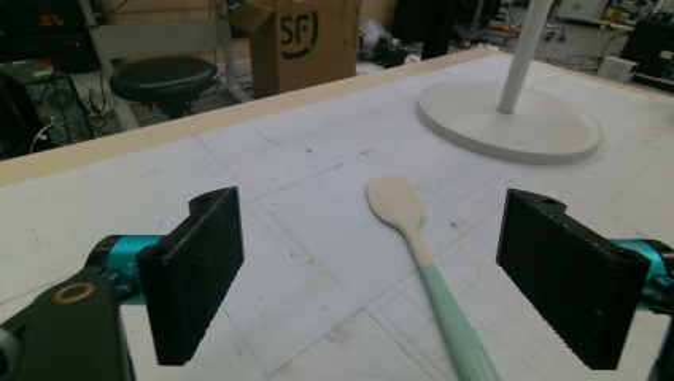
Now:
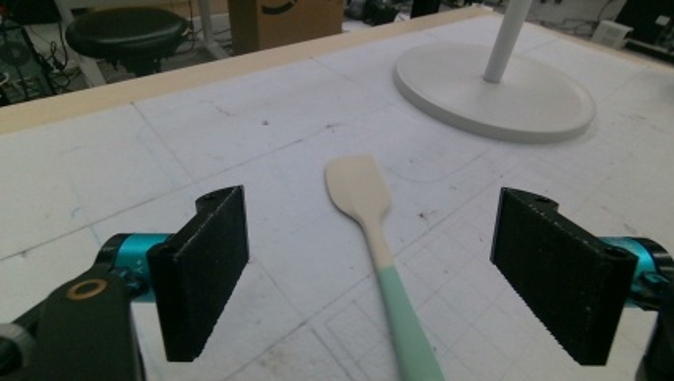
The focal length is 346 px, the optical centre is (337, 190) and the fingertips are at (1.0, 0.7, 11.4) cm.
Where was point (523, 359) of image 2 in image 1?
[552, 340]
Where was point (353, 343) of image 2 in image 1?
[405, 325]
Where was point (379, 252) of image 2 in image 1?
[420, 253]
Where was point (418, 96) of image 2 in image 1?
[441, 125]
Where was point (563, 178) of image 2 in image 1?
[577, 193]
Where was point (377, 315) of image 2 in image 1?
[423, 303]
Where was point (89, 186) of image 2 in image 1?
[169, 203]
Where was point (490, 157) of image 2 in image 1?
[509, 177]
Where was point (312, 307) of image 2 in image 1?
[367, 296]
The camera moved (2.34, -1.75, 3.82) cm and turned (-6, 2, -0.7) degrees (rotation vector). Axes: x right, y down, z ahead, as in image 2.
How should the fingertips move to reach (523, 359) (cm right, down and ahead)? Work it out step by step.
Same point in image 1: (552, 340)
Lens distortion: small
With the camera's turn undone = (552, 340) rotated by (6, -2, 0.7) degrees = (526, 299)
Parallax in y = 299 - 359 = -60 px
Pixels from centre = 299 - 190 = 109 px
Depth = (focal length * move down - pixels from centre * move ahead) / parallax = (346 * (-1.75) - 109 * 3.82) / (-60) = (-605.5 - 416.38) / (-60) = -1021.88 / (-60) = 17.0 cm
Right of the camera ≈ 9.3 cm
Down from the camera ≈ 8.4 cm
Offset = (right, down, depth) - fingertips = (9.3, 8.4, 17.0) - (1.0, 0.7, 11.4) = (8.3, 7.7, 5.6) cm
Between the fingers? no
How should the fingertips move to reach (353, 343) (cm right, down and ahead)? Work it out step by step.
Same point in image 1: (405, 325)
Lens distortion: small
With the camera's turn undone = (405, 325) rotated by (6, -2, 0.7) degrees = (389, 285)
Parallax in y = 285 - 343 = -58 px
Pixels from centre = 285 - 190 = 95 px
Depth = (focal length * move down - pixels from centre * move ahead) / parallax = (346 * (-1.75) - 95 * 3.82) / (-58) = (-605.5 - 362.9) / (-58) = -968.4 / (-58) = 16.7 cm
Right of the camera = (x - centre x) * depth / focal length = (353 - 337) * 16.7 / 346 = 0.8 cm
Down from the camera = (y - centre y) * depth / focal length = (343 - 190) * 16.7 / 346 = 7.4 cm
Offset = (right, down, depth) - fingertips = (0.8, 7.4, 16.7) - (1.0, 0.7, 11.4) = (-0.2, 6.7, 5.3) cm
Between the fingers? no
